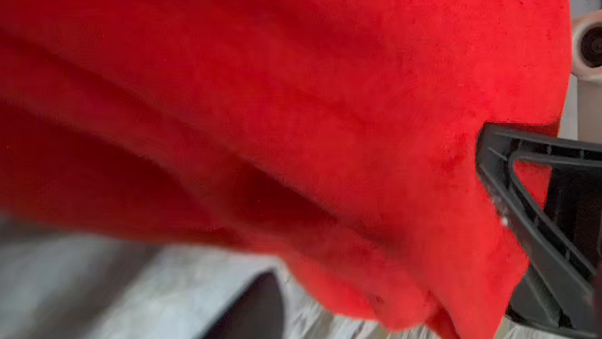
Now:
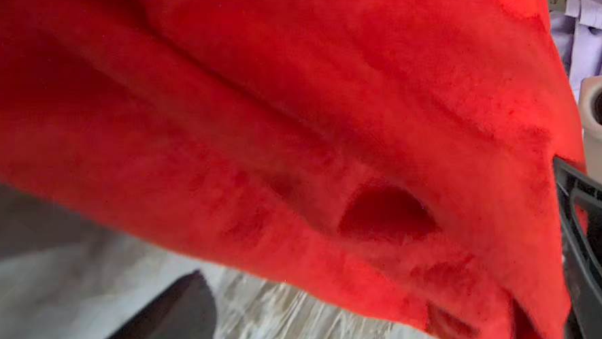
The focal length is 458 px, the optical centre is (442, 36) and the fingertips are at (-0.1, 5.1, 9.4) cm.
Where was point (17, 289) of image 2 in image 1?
[71, 301]
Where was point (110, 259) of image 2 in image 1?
[167, 261]
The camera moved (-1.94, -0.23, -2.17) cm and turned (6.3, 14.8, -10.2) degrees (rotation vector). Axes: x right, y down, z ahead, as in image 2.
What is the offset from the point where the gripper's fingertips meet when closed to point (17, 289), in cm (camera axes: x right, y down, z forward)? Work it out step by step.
In image 1: (71, 301)
Lens distortion: small
With the camera's turn undone = (71, 301) rotated by (-6.3, -14.8, 10.2) degrees = (-308, 368)
Disparity in x = -308 - 17 = -325 px
Pixels from centre = -308 - 442 = -750 px
Depth = (focal length · move right - pixels from centre · move ahead) / disparity = (458 · (-1.94) - (-750) · (-2.17)) / (-325) = (-888.52 - 1627.5) / (-325) = -2516.02 / (-325) = 7.7 cm
Right of the camera ≈ -7.2 cm
Down from the camera ≈ 4.0 cm
Offset = (right, down, depth) - fingertips = (-7.2, 4.0, 7.7) - (-0.1, 5.1, 9.4) = (-7.1, -1.1, -1.7) cm
Between the fingers? no
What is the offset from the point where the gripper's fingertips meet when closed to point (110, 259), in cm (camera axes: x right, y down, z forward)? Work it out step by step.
In image 1: (167, 261)
Lens distortion: small
With the camera's turn undone = (167, 261) rotated by (-6.3, -14.8, 10.2) degrees = (-116, 312)
Disparity in x = -116 - 110 = -226 px
Pixels from centre = -116 - 442 = -558 px
Depth = (focal length · move right - pixels from centre · move ahead) / disparity = (458 · (-1.94) - (-558) · (-2.17)) / (-226) = (-888.52 - 1210.86) / (-226) = -2099.38 / (-226) = 9.3 cm
Right of the camera ≈ -6.7 cm
Down from the camera ≈ 4.2 cm
Offset = (right, down, depth) - fingertips = (-6.7, 4.2, 9.3) - (-0.1, 5.1, 9.4) = (-6.6, -0.9, -0.1) cm
Between the fingers? no
